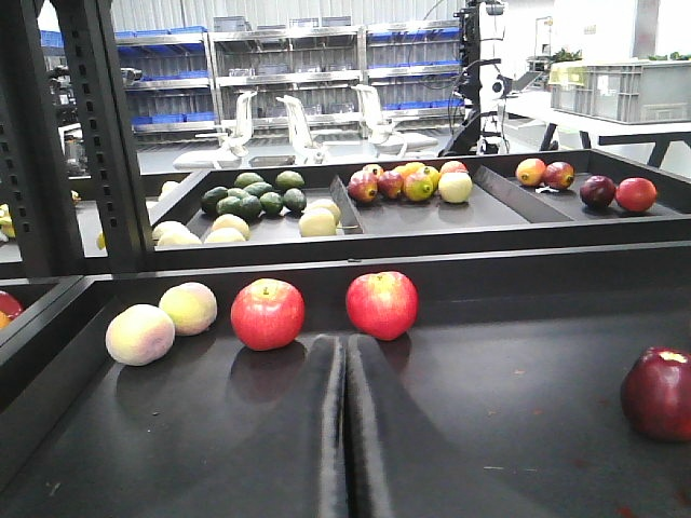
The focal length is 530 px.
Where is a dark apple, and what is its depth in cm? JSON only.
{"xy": [661, 394], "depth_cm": 48.5}
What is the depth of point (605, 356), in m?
0.656
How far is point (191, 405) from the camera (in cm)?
61.3
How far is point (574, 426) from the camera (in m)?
0.536
